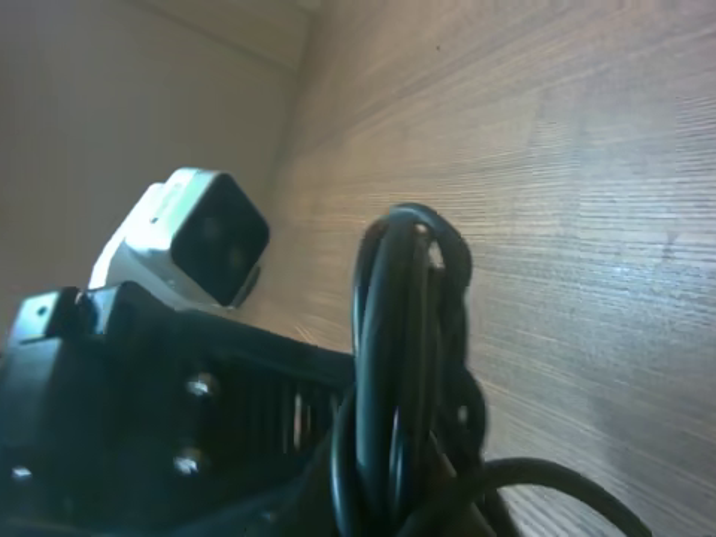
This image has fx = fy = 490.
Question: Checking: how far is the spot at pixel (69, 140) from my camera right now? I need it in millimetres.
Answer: 706 millimetres

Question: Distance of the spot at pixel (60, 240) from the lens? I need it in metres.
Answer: 0.717 metres

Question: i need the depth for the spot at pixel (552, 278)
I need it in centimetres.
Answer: 25.7 centimetres

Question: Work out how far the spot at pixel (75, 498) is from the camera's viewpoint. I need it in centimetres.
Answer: 12.4 centimetres

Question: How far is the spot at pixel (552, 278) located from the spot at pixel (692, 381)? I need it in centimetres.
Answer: 8.8 centimetres

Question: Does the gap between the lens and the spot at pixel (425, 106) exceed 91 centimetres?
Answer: No

